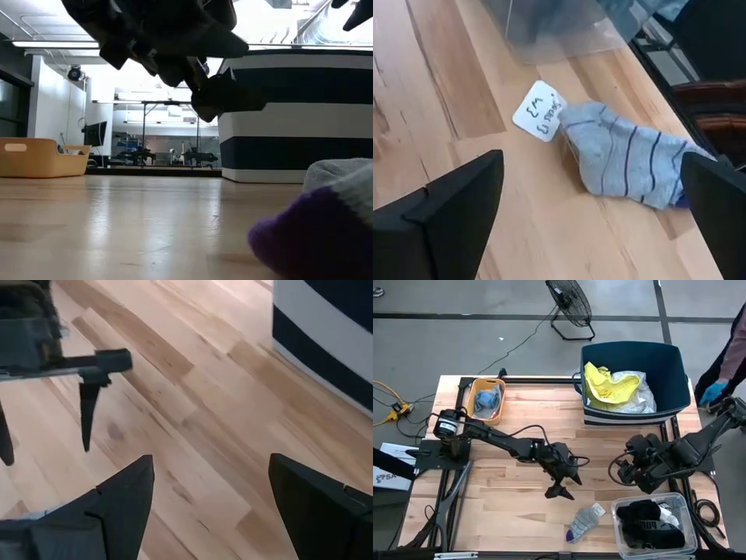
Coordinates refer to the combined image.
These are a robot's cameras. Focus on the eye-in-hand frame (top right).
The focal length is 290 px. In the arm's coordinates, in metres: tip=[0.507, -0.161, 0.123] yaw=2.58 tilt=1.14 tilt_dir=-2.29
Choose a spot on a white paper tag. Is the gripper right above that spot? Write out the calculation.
White paper tag: pixel (538, 109)
Where the gripper would land: (526, 262)
Gap right in the picture ≈ -0.004 m
Gap up in the picture ≈ 0.123 m
Picture right, in the arm's axes = (cos(yaw), sin(yaw)) = (cos(2.58), sin(2.58)) = (-0.846, 0.533)
Picture up, in the arm's axes = (-sin(yaw), cos(yaw)) = (-0.533, -0.846)
Move = gap right * picture right + gap up * picture up = -0.004 * (-0.846, 0.533) + 0.123 * (-0.533, -0.846) = (-0.062, -0.106) m
New position = tip + move = (0.507, -0.161) + (-0.062, -0.106) = (0.445, -0.267) m
Distance to move = sqrt((-0.062)^2 + (-0.106)^2) = 0.123 m
Lined up (within 0.02 m)? 0.123 >= 0.02, so no
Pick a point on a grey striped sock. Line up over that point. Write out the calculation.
Grey striped sock: pixel (624, 155)
Where the gripper would land: (526, 262)
Gap right in the picture ≈ 0.072 m
Gap up in the picture ≈ 0.088 m
Picture right, in the arm's axes = (cos(yaw), sin(yaw)) = (cos(2.58), sin(2.58)) = (-0.846, 0.533)
Picture up, in the arm's axes = (-sin(yaw), cos(yaw)) = (-0.533, -0.846)
Move = gap right * picture right + gap up * picture up = 0.072 * (-0.846, 0.533) + 0.088 * (-0.533, -0.846) = (-0.108, -0.036) m
New position = tip + move = (0.507, -0.161) + (-0.108, -0.036) = (0.399, -0.197) m
Distance to move = sqrt((-0.108)^2 + (-0.036)^2) = 0.114 m
Lined up to begin with (within 0.02 m)? 0.114 >= 0.02, so no
